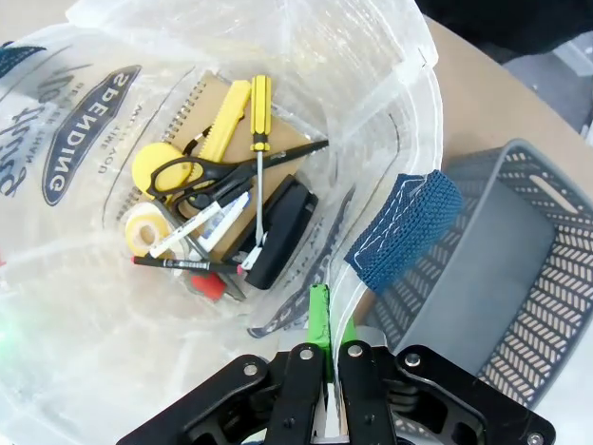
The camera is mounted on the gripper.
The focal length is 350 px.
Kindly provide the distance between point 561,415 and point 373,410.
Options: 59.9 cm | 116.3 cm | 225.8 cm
59.9 cm
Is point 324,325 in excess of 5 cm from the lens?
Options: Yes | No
Yes
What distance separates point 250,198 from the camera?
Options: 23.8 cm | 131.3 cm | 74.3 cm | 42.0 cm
23.8 cm
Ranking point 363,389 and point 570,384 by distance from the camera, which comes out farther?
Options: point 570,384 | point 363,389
point 570,384
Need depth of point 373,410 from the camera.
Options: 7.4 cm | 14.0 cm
7.4 cm
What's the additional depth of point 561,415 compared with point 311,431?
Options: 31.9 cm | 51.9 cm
31.9 cm
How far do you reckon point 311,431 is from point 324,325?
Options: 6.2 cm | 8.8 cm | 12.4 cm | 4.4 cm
4.4 cm
